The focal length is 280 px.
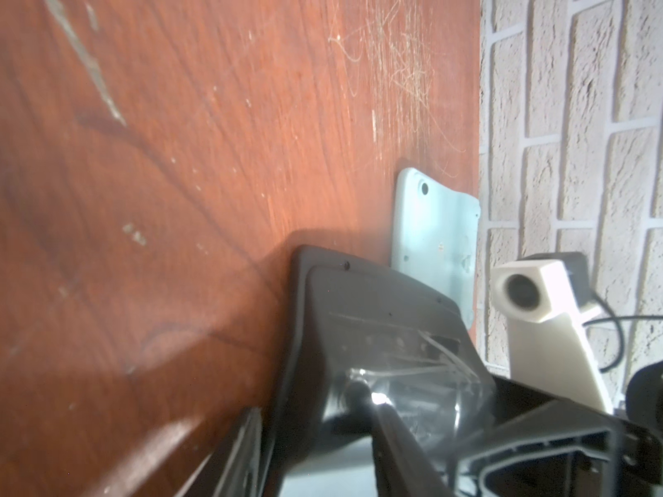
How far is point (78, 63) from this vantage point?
61 millimetres

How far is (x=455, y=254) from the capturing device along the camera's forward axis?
9.38 inches

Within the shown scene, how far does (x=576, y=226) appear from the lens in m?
0.430

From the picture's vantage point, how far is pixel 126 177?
69mm

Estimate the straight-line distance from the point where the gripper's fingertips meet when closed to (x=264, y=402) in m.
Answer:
0.028

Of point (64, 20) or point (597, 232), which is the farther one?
point (597, 232)

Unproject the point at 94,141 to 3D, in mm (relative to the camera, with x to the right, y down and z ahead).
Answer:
(-56, -23, 63)

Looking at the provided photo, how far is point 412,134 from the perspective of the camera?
22.1cm

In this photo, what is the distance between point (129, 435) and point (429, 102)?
27.9cm

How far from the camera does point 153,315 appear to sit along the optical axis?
7.5 cm

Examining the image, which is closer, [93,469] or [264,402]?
[93,469]

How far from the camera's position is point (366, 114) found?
16.3 cm

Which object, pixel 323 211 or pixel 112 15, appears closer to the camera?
pixel 112 15

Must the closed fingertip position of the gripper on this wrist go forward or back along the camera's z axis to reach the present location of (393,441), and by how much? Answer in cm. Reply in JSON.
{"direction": "back", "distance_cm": 2.2}

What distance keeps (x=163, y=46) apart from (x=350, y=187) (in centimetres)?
9.7

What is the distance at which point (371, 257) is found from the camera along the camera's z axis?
17.5 centimetres

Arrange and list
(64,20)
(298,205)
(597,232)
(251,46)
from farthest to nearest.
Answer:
1. (597,232)
2. (298,205)
3. (251,46)
4. (64,20)

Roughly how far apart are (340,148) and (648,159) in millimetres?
462

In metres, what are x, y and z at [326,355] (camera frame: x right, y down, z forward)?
(-0.002, 0.033, 0.090)

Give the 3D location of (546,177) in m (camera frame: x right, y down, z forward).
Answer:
(0.320, -0.098, 0.434)

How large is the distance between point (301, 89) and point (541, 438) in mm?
179

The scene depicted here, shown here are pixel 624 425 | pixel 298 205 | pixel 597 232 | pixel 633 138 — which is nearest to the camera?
pixel 298 205

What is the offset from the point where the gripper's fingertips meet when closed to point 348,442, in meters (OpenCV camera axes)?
(0.010, 0.003, -0.009)

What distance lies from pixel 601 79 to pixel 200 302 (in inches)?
21.03

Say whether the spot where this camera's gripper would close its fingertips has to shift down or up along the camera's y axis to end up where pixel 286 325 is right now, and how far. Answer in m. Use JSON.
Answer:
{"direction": "up", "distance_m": 0.022}

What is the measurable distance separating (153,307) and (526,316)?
187 millimetres

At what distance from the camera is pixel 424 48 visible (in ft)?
0.775
